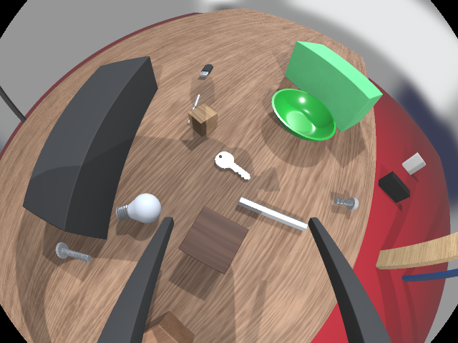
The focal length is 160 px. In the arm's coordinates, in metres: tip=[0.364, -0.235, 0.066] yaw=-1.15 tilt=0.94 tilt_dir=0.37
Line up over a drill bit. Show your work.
Drill bit: pixel (195, 103)
Going straight down, the gripper lands at: (240, 225)
Offset right in the image ≈ -0.054 m
Offset up in the image ≈ 0.157 m
Image right, in the arm's axes = (cos(yaw), sin(yaw)) = (cos(-1.15), sin(-1.15)) = (0.408, -0.913)
Image up, in the arm's axes = (-sin(yaw), cos(yaw)) = (0.913, 0.408)
Move = offset right × image right + offset up × image up = -0.054 × (0.408, -0.913) + 0.157 × (0.913, 0.408) = (0.121, 0.113) m
Goal = tip + move = (0.364, -0.235) + (0.121, 0.113) = (0.485, -0.122) m
Length of the move = √(0.121² + 0.113²) = 0.166 m
Lined up already (within 0.02 m)? 0.166 ≥ 0.02, so no
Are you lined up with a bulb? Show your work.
Bulb: pixel (140, 209)
Going straight down, the gripper lands at: (240, 225)
Offset right in the image ≈ -0.081 m
Offset up in the image ≈ 0.009 m
Image right, in the arm's axes = (cos(yaw), sin(yaw)) = (cos(-1.15), sin(-1.15)) = (0.408, -0.913)
Image up, in the arm's axes = (-sin(yaw), cos(yaw)) = (0.913, 0.408)
Move = offset right × image right + offset up × image up = -0.081 × (0.408, -0.913) + 0.009 × (0.913, 0.408) = (-0.025, 0.078) m
Goal = tip + move = (0.364, -0.235) + (-0.025, 0.078) = (0.339, -0.157) m
Length of the move = √((-0.025)² + 0.078²) = 0.082 m
Lined up (within 0.02 m)? 0.082 ≥ 0.02, so no
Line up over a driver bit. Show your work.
Driver bit: pixel (272, 214)
Going straight down, the gripper lands at: (240, 225)
Offset right in the image ≈ 0.034 m
Offset up in the image ≈ 0.014 m
Image right, in the arm's axes = (cos(yaw), sin(yaw)) = (cos(-1.15), sin(-1.15)) = (0.408, -0.913)
Image up, in the arm's axes = (-sin(yaw), cos(yaw)) = (0.913, 0.408)
Move = offset right × image right + offset up × image up = 0.034 × (0.408, -0.913) + 0.014 × (0.913, 0.408) = (0.027, -0.025) m
Goal = tip + move = (0.364, -0.235) + (0.027, -0.025) = (0.391, -0.260) m
Length of the move = √(0.027² + (-0.025)²) = 0.037 m
Lined up already (within 0.02 m)? 0.037 ≥ 0.02, so no
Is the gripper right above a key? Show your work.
Key: pixel (230, 164)
Going straight down, the gripper lands at: (240, 225)
Offset right in the image ≈ -0.006 m
Offset up in the image ≈ 0.066 m
Image right, in the arm's axes = (cos(yaw), sin(yaw)) = (cos(-1.15), sin(-1.15)) = (0.408, -0.913)
Image up, in the arm's axes = (-sin(yaw), cos(yaw)) = (0.913, 0.408)
Move = offset right × image right + offset up × image up = -0.006 × (0.408, -0.913) + 0.066 × (0.913, 0.408) = (0.058, 0.032) m
Goal = tip + move = (0.364, -0.235) + (0.058, 0.032) = (0.422, -0.203) m
Length of the move = √(0.058² + 0.032²) = 0.066 m
Lined up (within 0.02 m)? 0.066 ≥ 0.02, so no
